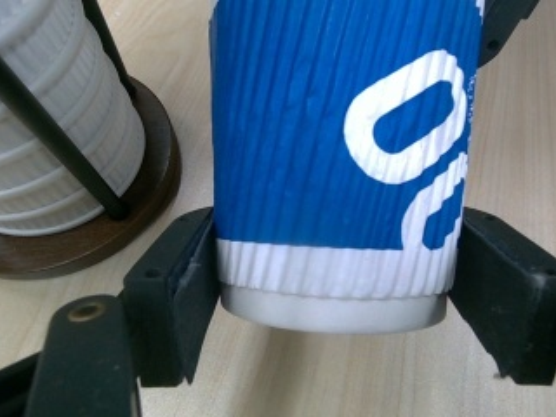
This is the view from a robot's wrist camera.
**Question:** I'd like the distance from the camera to the spot at (395, 58). Answer in m. Digits only.
**Answer:** 0.059

**Question:** Which is closer to where the photo was taken from, the spot at (120, 249) or the spot at (226, 124)?
**Answer:** spot at (226, 124)

**Question:** the spot at (216, 37) vs the spot at (249, 370), which is further away
**Answer:** spot at (249, 370)

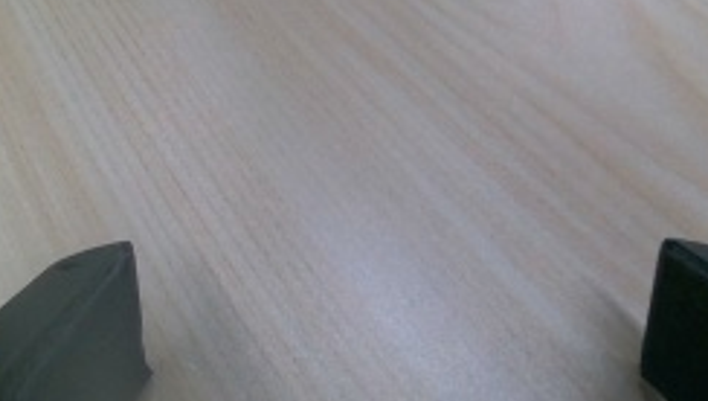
**Question:** I'd like the distance from the camera to the spot at (204, 228). Answer in m. Digits only.
**Answer:** 0.114

**Question:** Which is closer to where the photo was taken from, the spot at (207, 82) or the spot at (480, 332)?
**Answer:** spot at (480, 332)

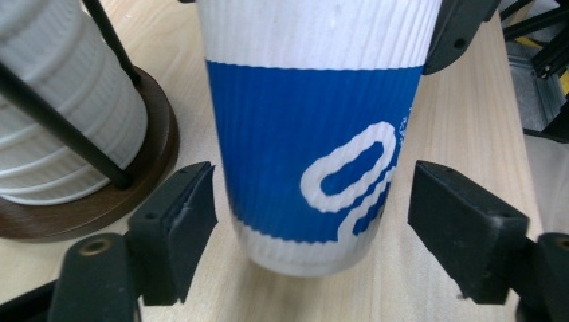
**Question:** I'd like the distance from the camera to the spot at (210, 121). Answer in m. Digits only.
**Answer:** 0.171

**Question:** Which is closer to where the photo was taken from, the spot at (566, 188) or the spot at (442, 176)?
**Answer:** spot at (442, 176)

